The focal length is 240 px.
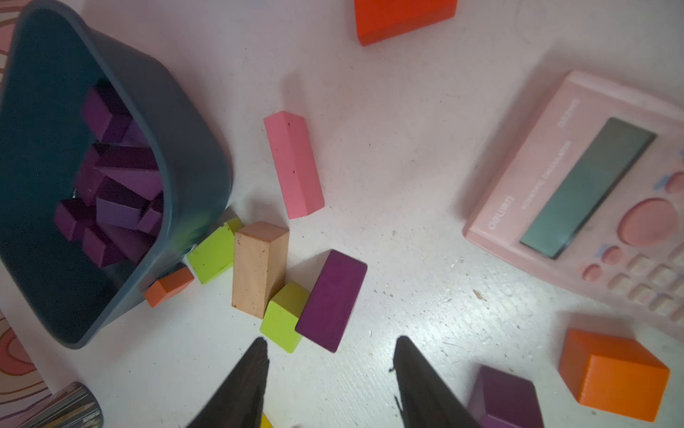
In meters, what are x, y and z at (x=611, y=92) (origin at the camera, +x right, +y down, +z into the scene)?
(0.119, -0.048, 0.102)

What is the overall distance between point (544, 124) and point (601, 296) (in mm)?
86

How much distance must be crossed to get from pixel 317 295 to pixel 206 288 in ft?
0.461

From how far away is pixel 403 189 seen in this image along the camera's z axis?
15.5cm

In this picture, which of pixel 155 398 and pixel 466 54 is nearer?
pixel 466 54

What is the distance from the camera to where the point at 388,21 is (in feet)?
0.418

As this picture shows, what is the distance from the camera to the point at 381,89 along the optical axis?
0.148 m

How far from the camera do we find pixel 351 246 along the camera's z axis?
0.176m

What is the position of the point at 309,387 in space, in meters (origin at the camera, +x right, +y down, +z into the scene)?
(-0.019, 0.148, 0.219)

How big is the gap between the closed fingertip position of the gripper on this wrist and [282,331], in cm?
9.3

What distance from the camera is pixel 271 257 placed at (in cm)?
17.2

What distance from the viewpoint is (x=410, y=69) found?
0.141 metres

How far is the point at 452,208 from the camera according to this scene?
14.7 centimetres

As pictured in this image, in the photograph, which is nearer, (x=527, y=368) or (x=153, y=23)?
(x=527, y=368)

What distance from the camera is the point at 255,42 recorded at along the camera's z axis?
16.9 centimetres

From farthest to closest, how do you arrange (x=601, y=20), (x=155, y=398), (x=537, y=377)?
(x=155, y=398) → (x=537, y=377) → (x=601, y=20)

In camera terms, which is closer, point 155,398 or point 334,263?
point 334,263

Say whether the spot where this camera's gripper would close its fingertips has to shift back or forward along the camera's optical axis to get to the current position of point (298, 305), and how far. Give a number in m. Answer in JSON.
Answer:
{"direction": "forward", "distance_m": 0.083}

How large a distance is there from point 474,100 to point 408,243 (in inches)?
3.42

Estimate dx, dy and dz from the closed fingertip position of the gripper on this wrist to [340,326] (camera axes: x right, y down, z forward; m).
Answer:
(0.006, 0.016, 0.057)

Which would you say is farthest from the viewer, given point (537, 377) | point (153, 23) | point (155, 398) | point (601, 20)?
point (155, 398)

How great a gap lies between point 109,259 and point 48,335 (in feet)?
1.029

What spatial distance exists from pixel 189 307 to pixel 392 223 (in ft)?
0.752

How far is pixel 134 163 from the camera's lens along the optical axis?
183mm

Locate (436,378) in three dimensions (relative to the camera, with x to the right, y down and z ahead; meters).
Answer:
(0.032, 0.046, 0.071)

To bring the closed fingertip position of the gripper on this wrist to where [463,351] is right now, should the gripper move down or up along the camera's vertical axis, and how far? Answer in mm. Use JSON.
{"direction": "down", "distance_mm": 37}

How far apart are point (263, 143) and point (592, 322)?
231 mm
